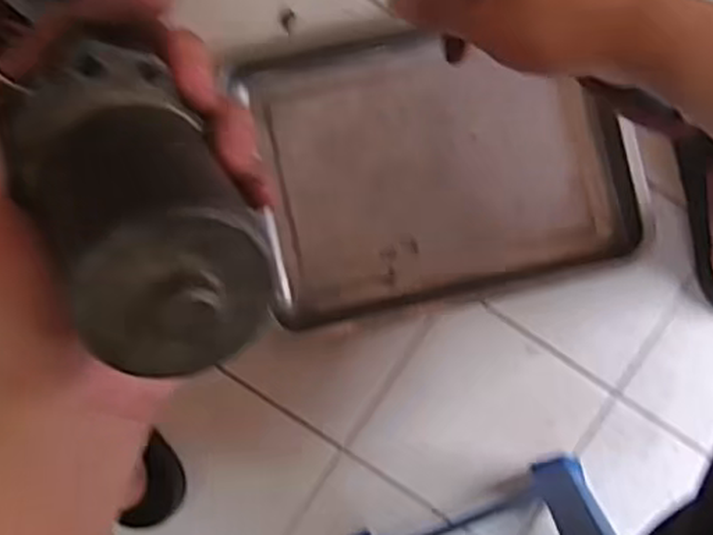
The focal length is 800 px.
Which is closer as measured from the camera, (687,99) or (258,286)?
(258,286)

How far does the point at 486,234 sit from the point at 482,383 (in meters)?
0.15

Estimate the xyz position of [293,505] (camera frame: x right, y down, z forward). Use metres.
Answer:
(-0.063, 0.236, 0.798)

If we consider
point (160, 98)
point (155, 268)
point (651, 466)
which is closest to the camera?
point (155, 268)

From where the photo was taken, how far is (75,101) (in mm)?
224

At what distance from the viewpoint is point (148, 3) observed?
0.24 m

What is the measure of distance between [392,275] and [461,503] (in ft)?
0.78

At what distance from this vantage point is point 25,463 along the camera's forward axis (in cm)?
24.3

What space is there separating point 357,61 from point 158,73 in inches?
23.43

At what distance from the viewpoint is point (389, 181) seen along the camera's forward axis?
81.1cm

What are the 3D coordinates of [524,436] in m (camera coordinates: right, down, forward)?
(0.167, 0.169, 0.791)

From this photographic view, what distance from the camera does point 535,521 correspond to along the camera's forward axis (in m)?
0.79

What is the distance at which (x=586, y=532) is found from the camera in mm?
638

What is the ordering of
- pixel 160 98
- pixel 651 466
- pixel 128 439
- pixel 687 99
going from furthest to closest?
1. pixel 651 466
2. pixel 687 99
3. pixel 128 439
4. pixel 160 98

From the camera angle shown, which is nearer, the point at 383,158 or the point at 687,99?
the point at 687,99

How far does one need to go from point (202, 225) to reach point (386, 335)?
634 mm

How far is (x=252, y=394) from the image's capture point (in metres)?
0.80

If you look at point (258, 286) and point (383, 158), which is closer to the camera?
point (258, 286)

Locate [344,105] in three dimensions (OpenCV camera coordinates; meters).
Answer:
(-0.012, -0.163, 0.805)

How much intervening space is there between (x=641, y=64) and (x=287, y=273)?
0.50m

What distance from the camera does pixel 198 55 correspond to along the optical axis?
0.790 feet

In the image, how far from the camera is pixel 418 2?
1.294 ft

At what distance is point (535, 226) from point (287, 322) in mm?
266
